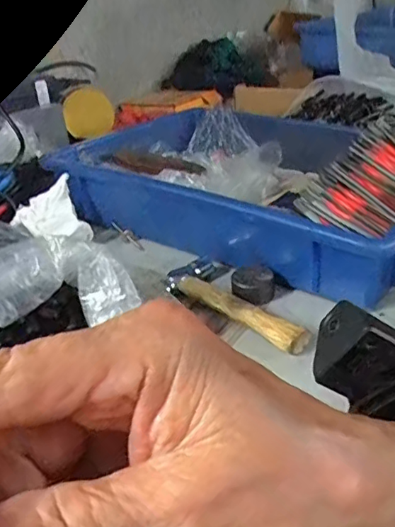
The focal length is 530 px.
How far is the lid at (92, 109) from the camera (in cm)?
74.8
